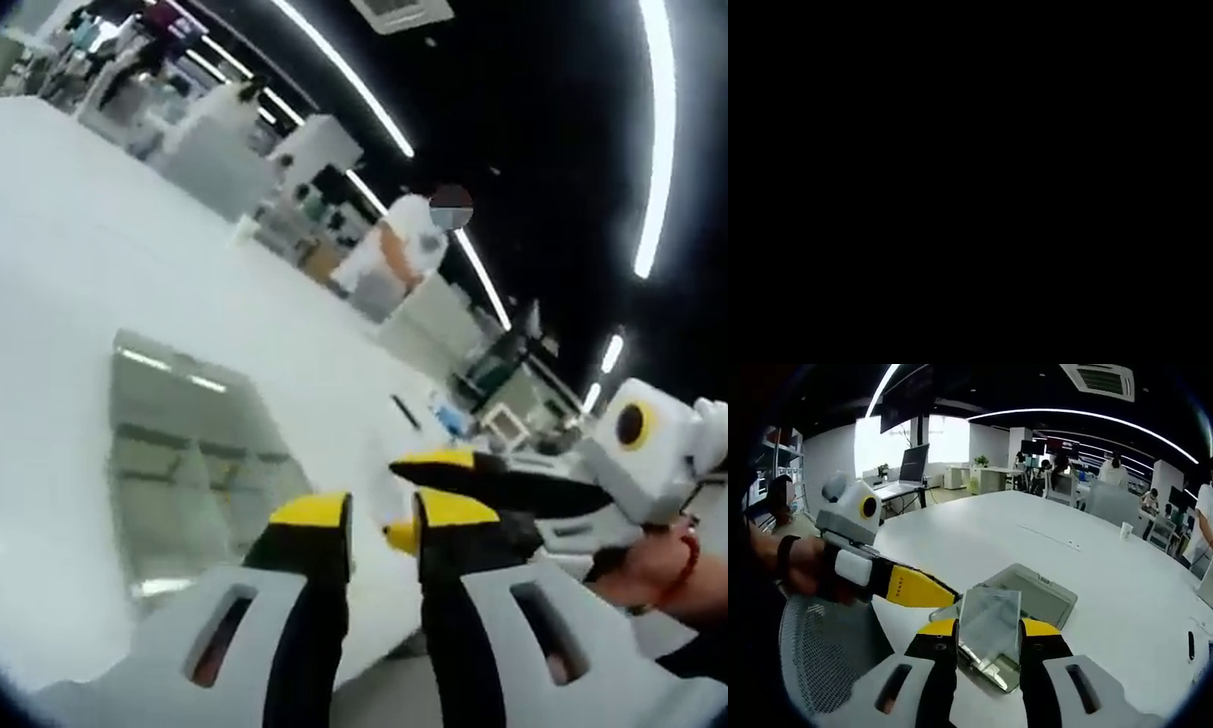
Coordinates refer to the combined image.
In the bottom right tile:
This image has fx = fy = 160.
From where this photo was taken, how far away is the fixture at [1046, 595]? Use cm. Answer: It's 29.3 centimetres away.
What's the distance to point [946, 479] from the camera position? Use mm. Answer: 4502 millimetres from the camera.
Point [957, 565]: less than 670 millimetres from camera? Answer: Yep
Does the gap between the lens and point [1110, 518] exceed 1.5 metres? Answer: Nope
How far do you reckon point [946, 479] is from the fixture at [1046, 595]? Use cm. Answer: roughly 490.4 centimetres
